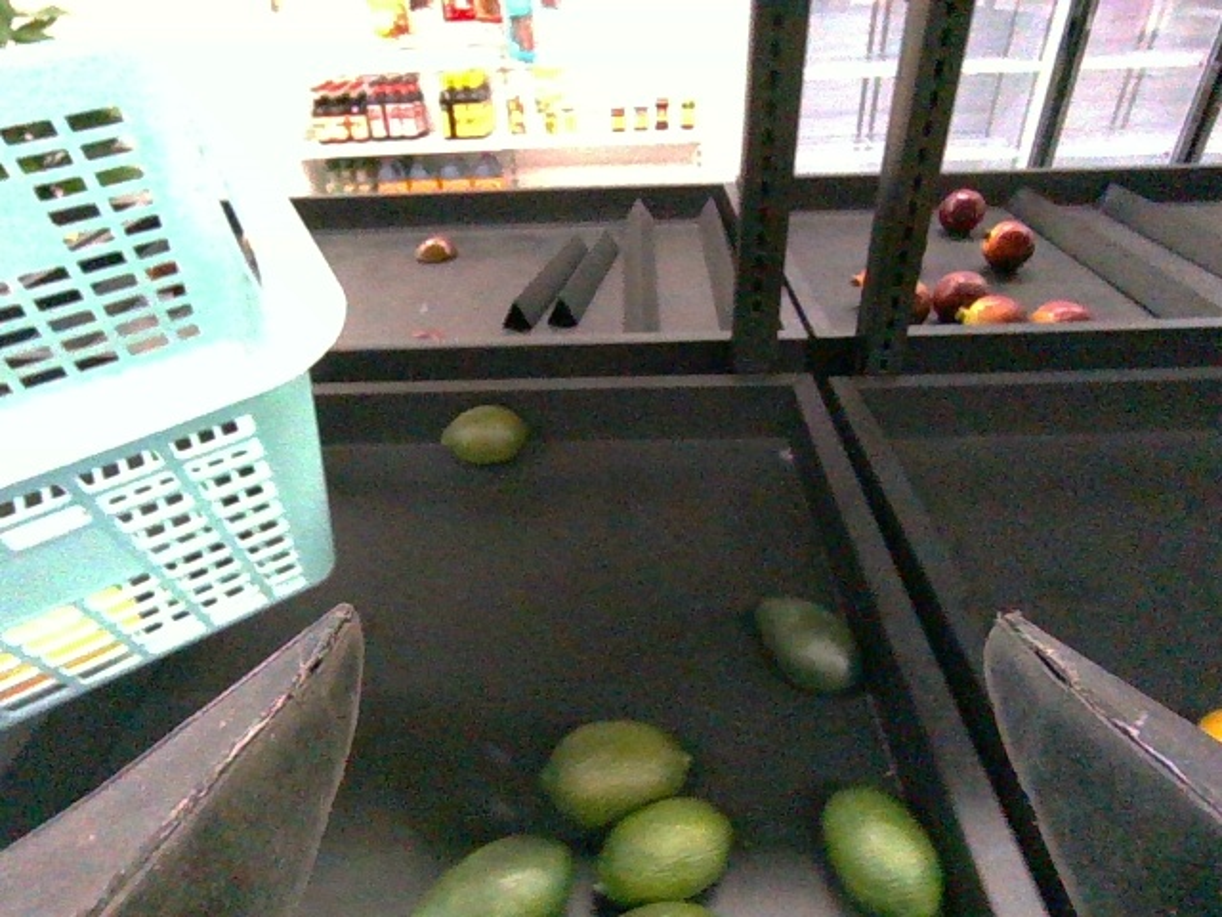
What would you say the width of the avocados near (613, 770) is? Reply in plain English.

The avocados near (613, 770) has a width of 2.5 in.

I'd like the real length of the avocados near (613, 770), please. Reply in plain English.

In real life, the avocados near (613, 770) is about 3.6 in long.

